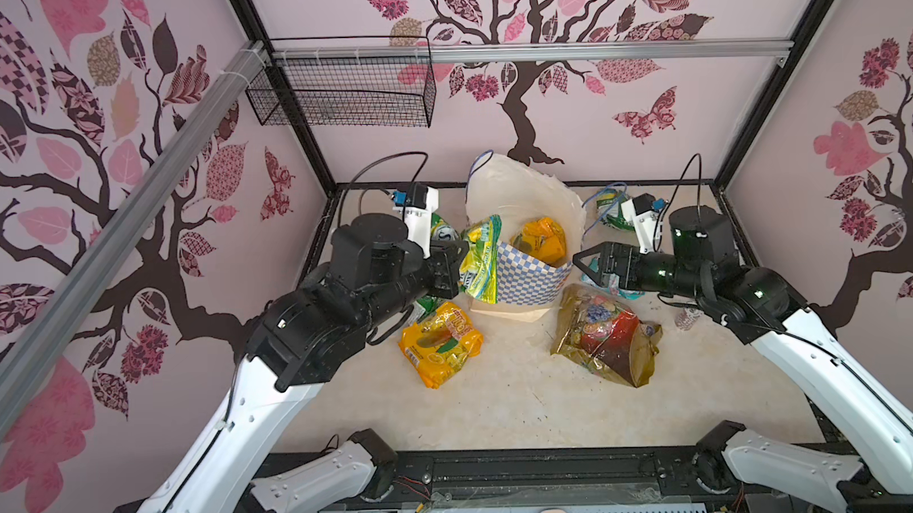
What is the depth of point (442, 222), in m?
0.666
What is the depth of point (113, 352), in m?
0.592
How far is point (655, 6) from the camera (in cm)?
89.0
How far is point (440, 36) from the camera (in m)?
0.934
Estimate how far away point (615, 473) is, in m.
0.775
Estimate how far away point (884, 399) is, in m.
0.415
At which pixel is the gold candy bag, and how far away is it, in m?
(595, 328), 0.877 m
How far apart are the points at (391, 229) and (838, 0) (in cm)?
100.0
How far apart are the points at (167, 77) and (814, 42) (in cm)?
126.4
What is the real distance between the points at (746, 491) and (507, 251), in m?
0.600
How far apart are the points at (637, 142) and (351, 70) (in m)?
0.784
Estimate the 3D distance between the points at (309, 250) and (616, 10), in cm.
99.7
